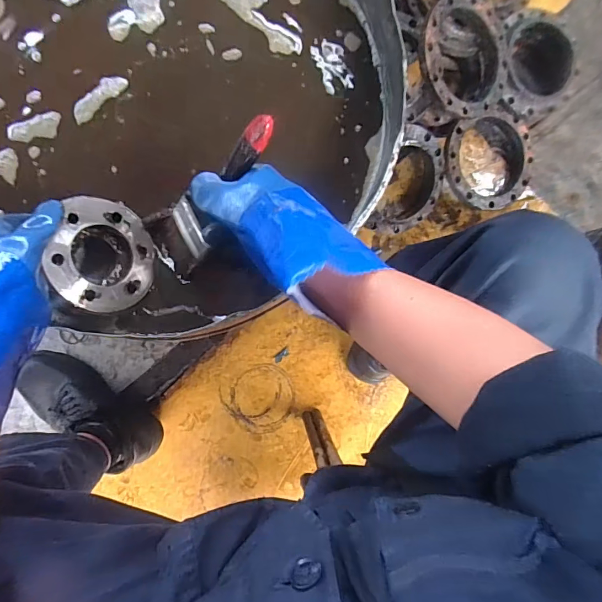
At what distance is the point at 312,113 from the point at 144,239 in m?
0.252

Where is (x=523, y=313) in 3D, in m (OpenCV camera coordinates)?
(0.188, 0.010, 0.355)

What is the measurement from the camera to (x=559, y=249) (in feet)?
1.140

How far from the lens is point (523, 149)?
34.73 inches

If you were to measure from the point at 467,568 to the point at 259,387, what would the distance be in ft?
2.074

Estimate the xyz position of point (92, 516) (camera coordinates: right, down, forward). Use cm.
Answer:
(-20.0, 20.7, 39.9)

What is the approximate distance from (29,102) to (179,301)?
0.939ft

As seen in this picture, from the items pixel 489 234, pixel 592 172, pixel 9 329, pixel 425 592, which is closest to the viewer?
pixel 425 592

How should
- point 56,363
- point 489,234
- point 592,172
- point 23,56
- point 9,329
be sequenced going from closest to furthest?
point 9,329
point 489,234
point 23,56
point 56,363
point 592,172

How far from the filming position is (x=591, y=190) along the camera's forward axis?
35.56 inches

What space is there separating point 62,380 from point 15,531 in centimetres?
40.5

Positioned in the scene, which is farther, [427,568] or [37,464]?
[37,464]

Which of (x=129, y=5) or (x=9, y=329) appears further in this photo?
(x=129, y=5)

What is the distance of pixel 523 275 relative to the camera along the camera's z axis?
0.356 m

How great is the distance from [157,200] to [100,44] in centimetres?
19.8

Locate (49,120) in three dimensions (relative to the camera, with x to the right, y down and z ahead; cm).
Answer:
(-29.2, -20.9, 48.1)

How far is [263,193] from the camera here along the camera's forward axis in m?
0.359

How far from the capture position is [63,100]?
48.1cm

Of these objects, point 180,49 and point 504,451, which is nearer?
point 504,451

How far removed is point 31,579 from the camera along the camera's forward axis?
30.8 centimetres

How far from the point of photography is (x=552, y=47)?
0.863 m

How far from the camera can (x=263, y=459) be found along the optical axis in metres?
0.788

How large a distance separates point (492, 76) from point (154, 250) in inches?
28.79
